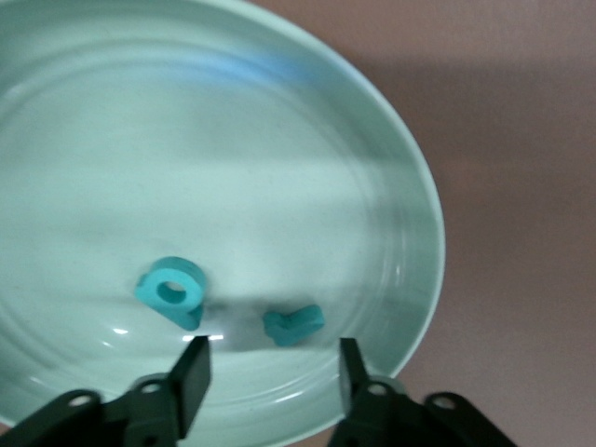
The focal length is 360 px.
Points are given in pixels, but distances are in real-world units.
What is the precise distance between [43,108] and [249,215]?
0.246ft

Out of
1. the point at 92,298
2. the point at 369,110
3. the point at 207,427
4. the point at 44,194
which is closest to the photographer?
the point at 369,110

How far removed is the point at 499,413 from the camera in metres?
0.215

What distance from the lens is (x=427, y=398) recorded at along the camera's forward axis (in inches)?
4.30

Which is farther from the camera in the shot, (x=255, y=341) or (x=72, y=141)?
(x=255, y=341)

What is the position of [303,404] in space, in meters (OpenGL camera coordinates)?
(0.001, -0.088, -0.176)

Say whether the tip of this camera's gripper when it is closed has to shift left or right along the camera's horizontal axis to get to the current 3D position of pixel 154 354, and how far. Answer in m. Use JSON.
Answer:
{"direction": "left", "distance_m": 0.058}

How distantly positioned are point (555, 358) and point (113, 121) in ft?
0.789

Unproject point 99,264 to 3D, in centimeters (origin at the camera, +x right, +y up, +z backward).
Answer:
(-8.1, -1.6, -14.5)

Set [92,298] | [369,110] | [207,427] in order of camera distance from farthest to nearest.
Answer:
[207,427], [92,298], [369,110]

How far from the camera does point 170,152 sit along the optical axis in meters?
0.125

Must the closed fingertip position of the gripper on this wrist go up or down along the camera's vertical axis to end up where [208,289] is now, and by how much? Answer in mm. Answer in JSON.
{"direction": "up", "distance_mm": 32}

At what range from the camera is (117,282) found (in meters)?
0.150

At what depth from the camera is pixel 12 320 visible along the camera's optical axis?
0.493 ft

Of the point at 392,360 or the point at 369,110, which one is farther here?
the point at 392,360

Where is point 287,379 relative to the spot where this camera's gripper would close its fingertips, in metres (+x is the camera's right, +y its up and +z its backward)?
(0.004, -0.016, -0.013)

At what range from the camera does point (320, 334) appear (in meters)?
0.167

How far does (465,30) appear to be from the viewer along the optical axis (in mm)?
117

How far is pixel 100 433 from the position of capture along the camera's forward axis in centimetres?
10.2

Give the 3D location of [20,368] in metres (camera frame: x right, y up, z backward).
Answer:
(-0.123, -0.063, -0.157)

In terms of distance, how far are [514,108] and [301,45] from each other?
8.6 cm

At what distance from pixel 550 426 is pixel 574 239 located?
0.141 m

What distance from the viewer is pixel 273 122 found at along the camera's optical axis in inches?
4.74

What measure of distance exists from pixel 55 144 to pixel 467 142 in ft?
0.479

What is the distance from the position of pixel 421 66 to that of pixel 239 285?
10.9 cm

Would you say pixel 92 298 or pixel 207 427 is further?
pixel 207 427

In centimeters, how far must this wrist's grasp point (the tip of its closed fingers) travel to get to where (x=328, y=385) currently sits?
3.0
